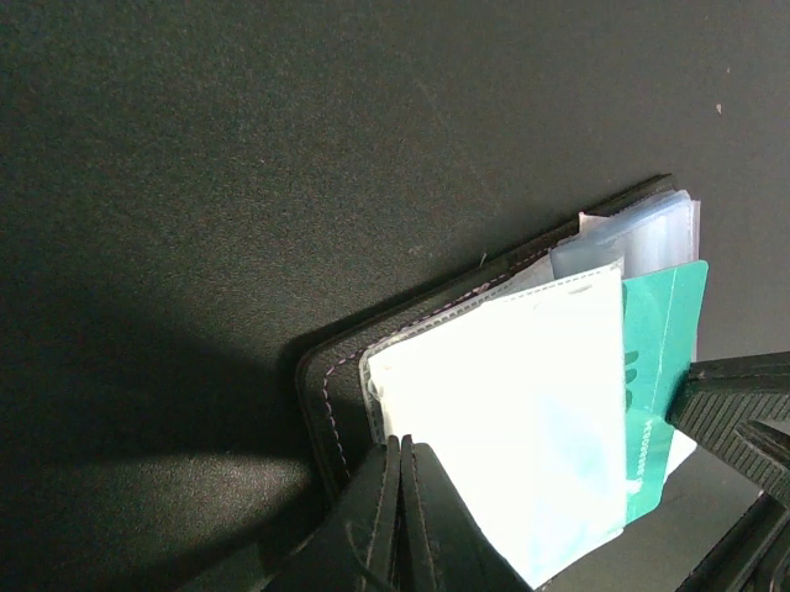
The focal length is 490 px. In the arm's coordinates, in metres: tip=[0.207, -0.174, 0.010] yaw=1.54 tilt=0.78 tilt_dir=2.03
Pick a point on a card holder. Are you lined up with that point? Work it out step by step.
Card holder: pixel (327, 375)
Spot straight below the gripper: (380, 457)
Gap right in the image: about -0.015 m
Gap up in the image: about 0.021 m
Image right, in the arm's axes = (cos(yaw), sin(yaw)) = (cos(1.54), sin(1.54)) = (0.031, 1.000)
Image up, in the arm's axes = (-sin(yaw), cos(yaw)) = (-1.000, 0.031)
Move = gap right * image right + gap up * image up = -0.015 * (0.031, 1.000) + 0.021 * (-1.000, 0.031) = (-0.021, -0.014) m
Target = tip + move = (0.207, -0.174) + (-0.021, -0.014) = (0.186, -0.188) m
Length of the move = sqrt((-0.021)^2 + (-0.014)^2) = 0.025 m
Lined up (within 0.02 m)? 0.025 >= 0.02, so no
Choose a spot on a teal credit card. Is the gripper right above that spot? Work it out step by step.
Teal credit card: pixel (662, 301)
Spot straight below the gripper: (380, 457)
Gap right in the image: about 0.066 m
Gap up in the image: about 0.030 m
Image right, in the arm's axes = (cos(yaw), sin(yaw)) = (cos(1.54), sin(1.54)) = (0.031, 1.000)
Image up, in the arm's axes = (-sin(yaw), cos(yaw)) = (-1.000, 0.031)
Move = gap right * image right + gap up * image up = 0.066 * (0.031, 1.000) + 0.030 * (-1.000, 0.031) = (-0.028, 0.067) m
Target = tip + move = (0.207, -0.174) + (-0.028, 0.067) = (0.179, -0.107) m
Length of the move = sqrt((-0.028)^2 + 0.067^2) = 0.073 m
Lined up (within 0.02 m)? 0.073 >= 0.02, so no
